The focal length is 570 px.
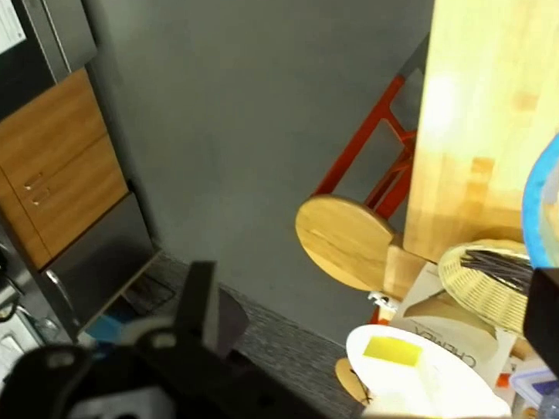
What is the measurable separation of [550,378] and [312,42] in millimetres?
1562

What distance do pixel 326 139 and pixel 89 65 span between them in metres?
1.479

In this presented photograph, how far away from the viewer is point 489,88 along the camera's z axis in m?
0.630

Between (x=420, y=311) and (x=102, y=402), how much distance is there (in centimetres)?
77.1

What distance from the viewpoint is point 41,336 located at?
13.166 feet

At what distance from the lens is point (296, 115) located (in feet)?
7.833

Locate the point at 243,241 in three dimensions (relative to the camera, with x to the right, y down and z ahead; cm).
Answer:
(-21.6, 19.4, 337.7)

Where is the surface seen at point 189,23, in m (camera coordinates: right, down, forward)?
(-0.380, -0.784, 2.399)

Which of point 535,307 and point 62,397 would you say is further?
point 535,307

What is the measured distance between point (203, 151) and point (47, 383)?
291.6 cm

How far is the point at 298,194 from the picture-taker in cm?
274.9

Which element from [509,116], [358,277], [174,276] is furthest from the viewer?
[174,276]

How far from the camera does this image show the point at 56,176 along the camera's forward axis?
3042 mm

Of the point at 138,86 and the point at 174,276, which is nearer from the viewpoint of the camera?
the point at 138,86

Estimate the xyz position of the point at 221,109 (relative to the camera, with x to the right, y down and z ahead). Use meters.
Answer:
(-0.273, -0.465, 2.652)

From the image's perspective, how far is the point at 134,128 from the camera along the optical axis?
126.62 inches

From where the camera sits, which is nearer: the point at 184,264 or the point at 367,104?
the point at 367,104

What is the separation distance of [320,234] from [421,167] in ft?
2.769

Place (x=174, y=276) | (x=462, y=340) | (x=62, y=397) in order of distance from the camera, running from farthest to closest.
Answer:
1. (x=174, y=276)
2. (x=462, y=340)
3. (x=62, y=397)

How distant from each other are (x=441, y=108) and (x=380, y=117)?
113.8 cm

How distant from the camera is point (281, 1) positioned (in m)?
2.044

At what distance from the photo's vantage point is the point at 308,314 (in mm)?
3506

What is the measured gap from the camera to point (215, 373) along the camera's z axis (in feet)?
0.328
